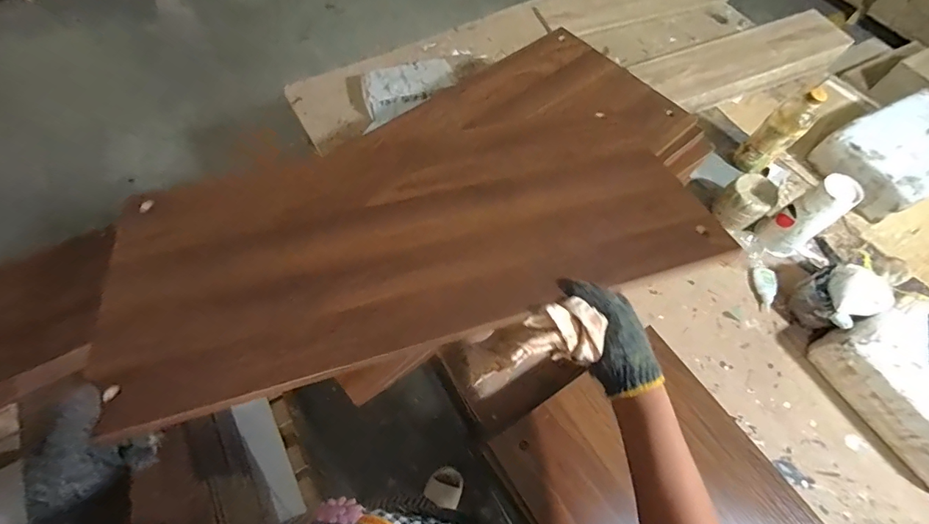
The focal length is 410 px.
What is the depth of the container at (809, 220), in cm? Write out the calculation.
Endpoints: (762, 247), (858, 183)
Real size ≈ 20.9 cm
Apparent size = √((858 - 762)² + (247 - 183)²) = 115 px
Depth = focal length × real size / apparent size = 410 × 20.9 / 115 = 74.5 cm
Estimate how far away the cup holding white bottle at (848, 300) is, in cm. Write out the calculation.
Endpoints: (796, 319), (883, 276)
Real size ≈ 17.2 cm
Apparent size = √((883 - 796)² + (319 - 276)²) = 97 px
Depth = focal length × real size / apparent size = 410 × 17.2 / 97 = 72.7 cm
